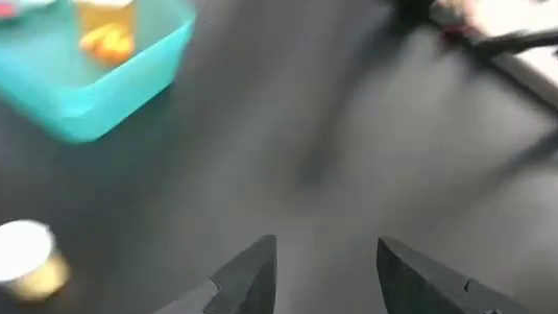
[INFO] horizontal and vertical fingertip correction for the white cap @ (x=14, y=249): 15.7 centimeters left, 3.2 centimeters down
[INFO] end effector to the white cap @ (x=14, y=249) axial: 5.5 centimeters
